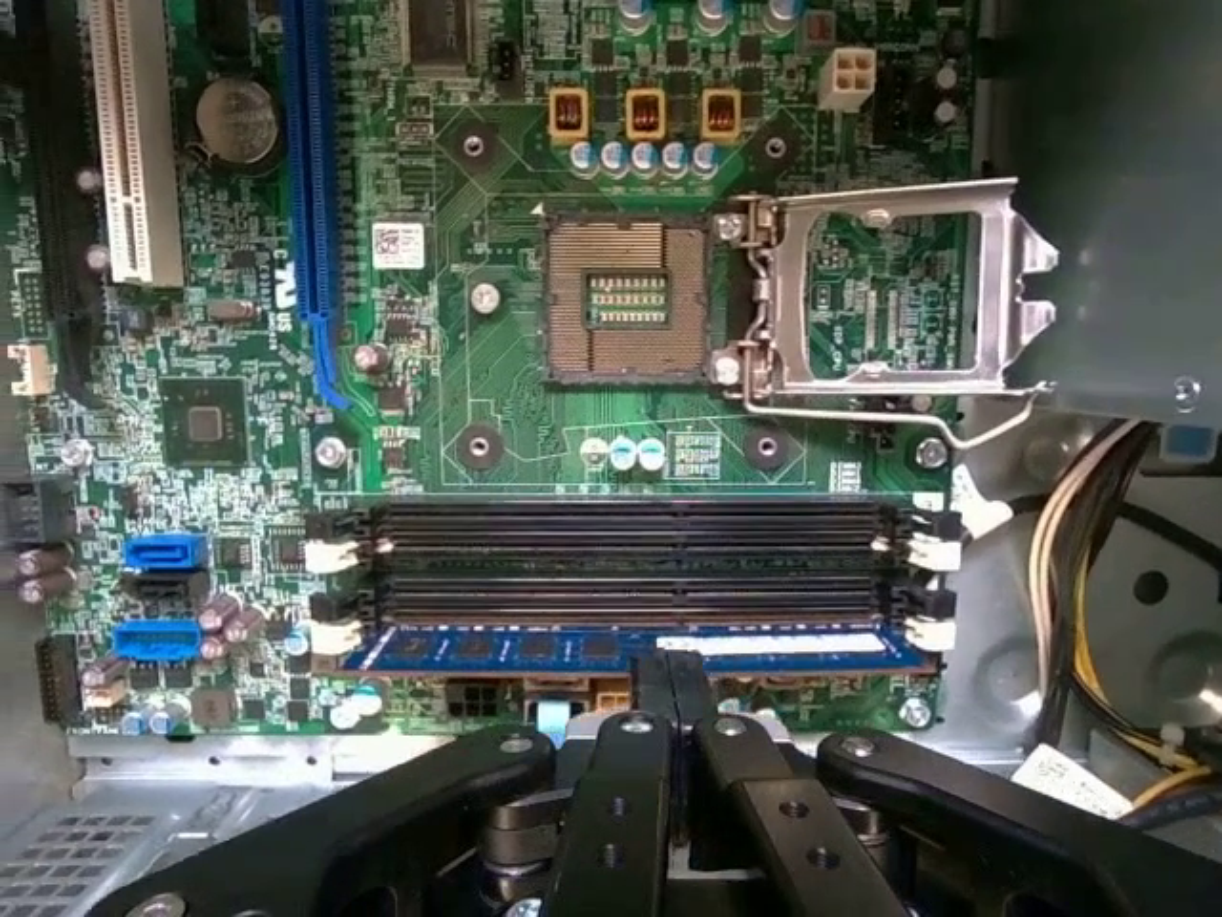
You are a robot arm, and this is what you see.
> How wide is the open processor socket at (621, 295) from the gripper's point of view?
Around 4.1 centimetres.
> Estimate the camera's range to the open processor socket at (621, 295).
Around 19.1 centimetres.
